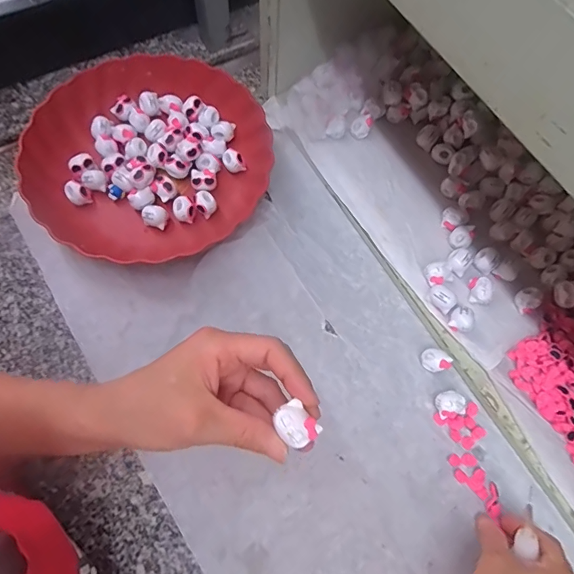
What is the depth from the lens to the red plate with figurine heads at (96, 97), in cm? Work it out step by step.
Opposite edges: (16, 157), (274, 157)
Physical size across the view ≈ 26.8 cm
Apparent size = 274 - 16 = 258 px
Focal length ≈ 430 px
Depth = focal length * physical size / apparent size = 430 * 26.8 / 258 = 44.7 cm
